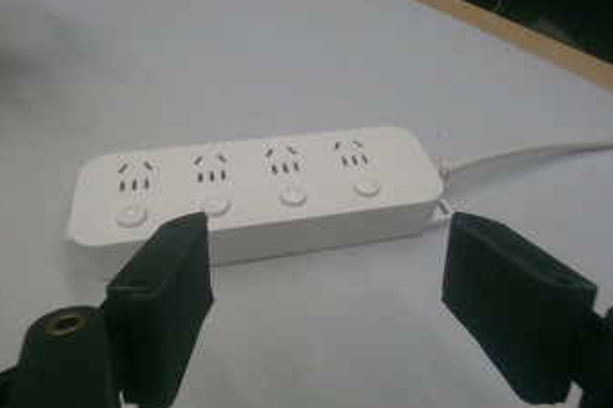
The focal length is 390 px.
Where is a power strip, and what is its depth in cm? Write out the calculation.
Location: (312, 191)
Edges: (69, 220), (438, 177)
Size in the image = √((438 − 69)² + (220 − 177)²) = 371 px
Actual size ≈ 20.0 cm
Distance from the camera = focal length × actual size / size in the image = 390 × 20.0 / 371 = 21.0 cm
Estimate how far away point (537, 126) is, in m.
0.312
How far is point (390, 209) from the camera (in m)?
0.212
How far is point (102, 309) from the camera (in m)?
0.070
